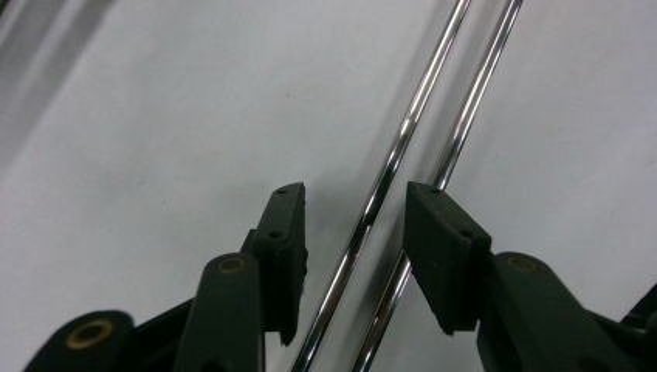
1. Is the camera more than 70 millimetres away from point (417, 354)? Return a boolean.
true
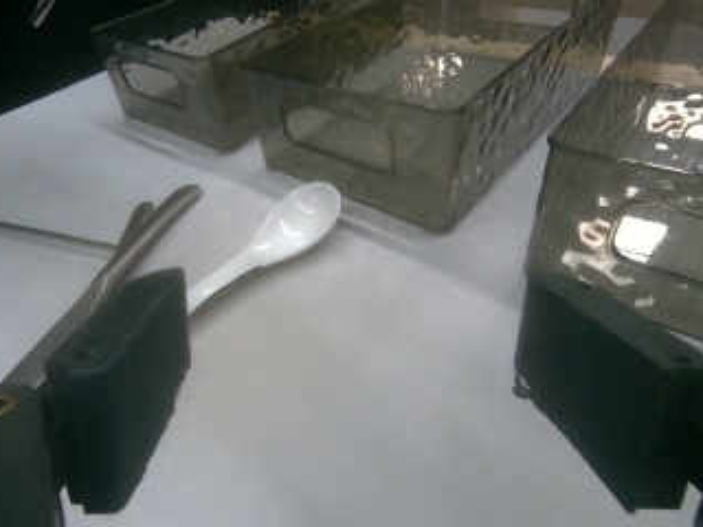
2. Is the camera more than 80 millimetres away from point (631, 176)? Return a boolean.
true
